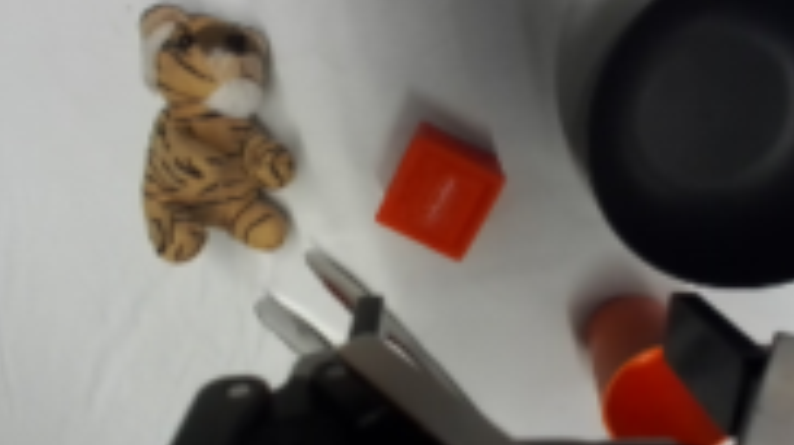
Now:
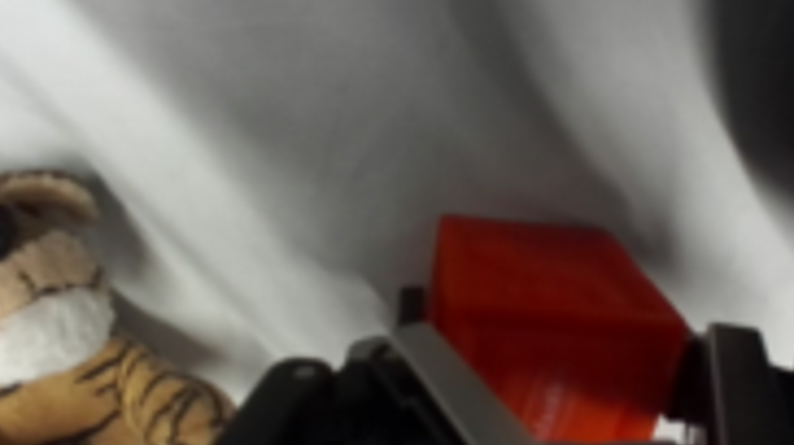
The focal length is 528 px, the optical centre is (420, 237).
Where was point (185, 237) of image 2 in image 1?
[295, 86]
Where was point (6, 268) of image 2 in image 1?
[239, 59]
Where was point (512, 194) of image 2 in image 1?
[456, 119]
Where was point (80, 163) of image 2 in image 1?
[264, 32]
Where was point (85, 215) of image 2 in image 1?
[261, 56]
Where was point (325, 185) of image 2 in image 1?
[371, 84]
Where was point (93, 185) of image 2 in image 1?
[267, 45]
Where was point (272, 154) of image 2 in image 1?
[353, 61]
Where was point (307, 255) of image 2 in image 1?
[350, 116]
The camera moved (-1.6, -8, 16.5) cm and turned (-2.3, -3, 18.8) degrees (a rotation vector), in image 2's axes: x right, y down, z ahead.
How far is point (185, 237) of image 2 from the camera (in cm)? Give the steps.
Match in image 1: (295, 86)
Lens distortion: small
Without the rotation = (295, 86) rotated by (2.3, 3, -18.8) degrees = (277, 109)
Parallax in y = 109 - 237 = -128 px
Pixels from centre = 109 - 237 = -128 px
Depth = (focal length * move down - pixels from centre * move ahead) / parallax = (528 * (-8) - (-128) * 16.5) / (-128) = (-4224 - (-2112)) / (-128) = -2112 / (-128) = 16.5 cm
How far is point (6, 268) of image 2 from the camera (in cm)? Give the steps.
Match in image 1: (239, 59)
Lens distortion: small
Without the rotation = (239, 59) rotated by (2.3, 3, -18.8) degrees = (217, 102)
Parallax in x = 217 - 6 = 211 px
Pixels from centre = 217 - 420 = -203 px
Depth = (focal length * move right - pixels from centre * move ahead) / parallax = (528 * (-1.6) - (-203) * 16.5) / 211 = (-844.8 - (-3349.5)) / 211 = 2504.7 / 211 = 11.9 cm
